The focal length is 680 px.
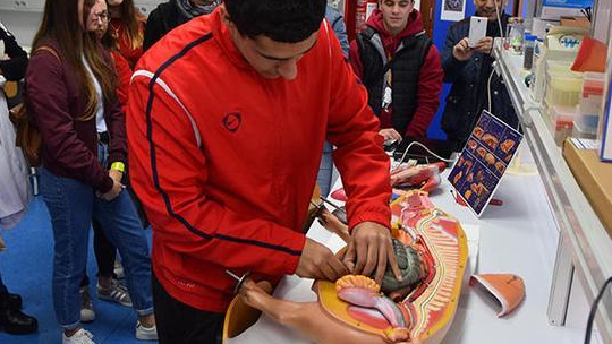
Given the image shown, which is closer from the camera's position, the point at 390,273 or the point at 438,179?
the point at 390,273

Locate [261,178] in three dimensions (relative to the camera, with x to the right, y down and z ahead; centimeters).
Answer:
(-10, 1, 158)

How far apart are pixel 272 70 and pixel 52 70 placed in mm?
1544

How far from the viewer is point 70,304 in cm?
300

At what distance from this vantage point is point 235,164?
1.53 m

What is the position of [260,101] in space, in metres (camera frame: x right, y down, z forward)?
(-0.10, -0.16, 1.51)

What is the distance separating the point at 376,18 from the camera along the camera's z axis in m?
3.67

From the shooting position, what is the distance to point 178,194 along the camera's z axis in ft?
4.75

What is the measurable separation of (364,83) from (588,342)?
2.93 metres

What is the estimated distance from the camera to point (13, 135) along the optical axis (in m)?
3.08

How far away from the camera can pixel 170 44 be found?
1.52 meters

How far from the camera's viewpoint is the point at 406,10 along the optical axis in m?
3.57

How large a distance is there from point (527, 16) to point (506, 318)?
7.24 feet

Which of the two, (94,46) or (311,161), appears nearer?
(311,161)

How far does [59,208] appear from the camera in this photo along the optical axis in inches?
112

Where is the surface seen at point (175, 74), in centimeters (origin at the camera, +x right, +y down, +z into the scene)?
(-28, -21, 146)

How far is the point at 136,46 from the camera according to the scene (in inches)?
145

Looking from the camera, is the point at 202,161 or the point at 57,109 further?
the point at 57,109

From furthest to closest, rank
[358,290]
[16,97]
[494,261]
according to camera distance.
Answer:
[16,97] → [494,261] → [358,290]

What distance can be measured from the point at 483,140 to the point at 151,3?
405 centimetres

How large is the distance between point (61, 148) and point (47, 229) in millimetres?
1945

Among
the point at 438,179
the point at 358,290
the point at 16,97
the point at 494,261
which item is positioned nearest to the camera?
the point at 358,290

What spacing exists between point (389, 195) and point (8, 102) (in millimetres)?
2387
